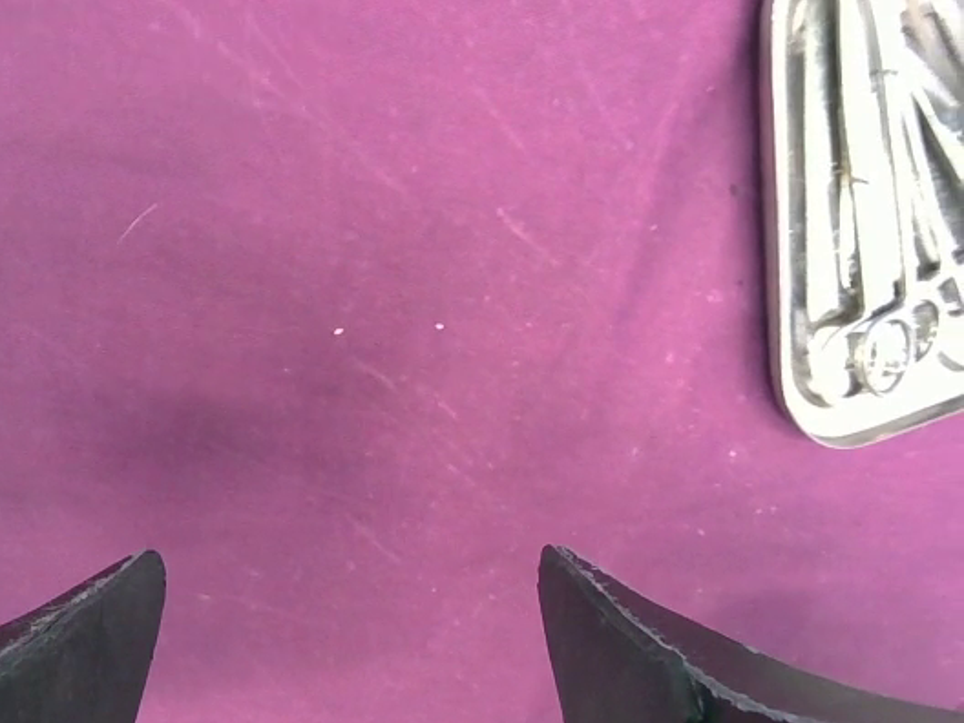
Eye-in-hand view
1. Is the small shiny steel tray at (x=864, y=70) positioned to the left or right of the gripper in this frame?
Right.
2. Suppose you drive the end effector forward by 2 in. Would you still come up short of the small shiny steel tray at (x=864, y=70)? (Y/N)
Y.
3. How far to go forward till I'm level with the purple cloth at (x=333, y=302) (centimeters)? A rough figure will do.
7 cm.
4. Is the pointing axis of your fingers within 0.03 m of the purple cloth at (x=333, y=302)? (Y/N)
Y.
